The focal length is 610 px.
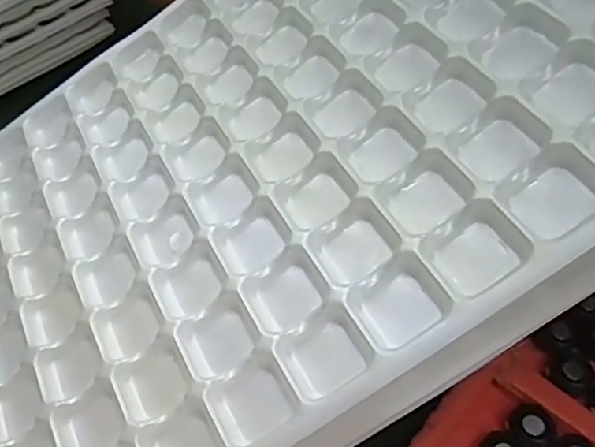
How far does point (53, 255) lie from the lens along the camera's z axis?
41.5 cm

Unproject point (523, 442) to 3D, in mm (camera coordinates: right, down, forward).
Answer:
(148, 147, 413)

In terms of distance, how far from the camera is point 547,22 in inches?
14.04

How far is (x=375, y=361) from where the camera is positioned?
298 mm

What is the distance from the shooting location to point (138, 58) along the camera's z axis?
49.4 cm

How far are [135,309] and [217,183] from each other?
0.320ft

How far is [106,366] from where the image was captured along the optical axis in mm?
342

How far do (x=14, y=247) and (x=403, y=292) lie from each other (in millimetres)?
283

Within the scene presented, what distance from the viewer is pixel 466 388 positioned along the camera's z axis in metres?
0.436

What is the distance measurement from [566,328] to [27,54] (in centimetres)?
60.7

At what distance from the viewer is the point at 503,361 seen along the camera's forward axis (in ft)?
1.485

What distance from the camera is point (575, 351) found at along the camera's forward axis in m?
0.461

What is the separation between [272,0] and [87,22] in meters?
0.347

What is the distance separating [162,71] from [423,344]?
0.965 feet

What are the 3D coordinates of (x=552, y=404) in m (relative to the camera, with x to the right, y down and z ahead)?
(0.173, 0.126, 0.432)

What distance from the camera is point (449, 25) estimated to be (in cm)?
39.3

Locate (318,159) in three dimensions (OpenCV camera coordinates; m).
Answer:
(0.011, -0.036, 0.369)
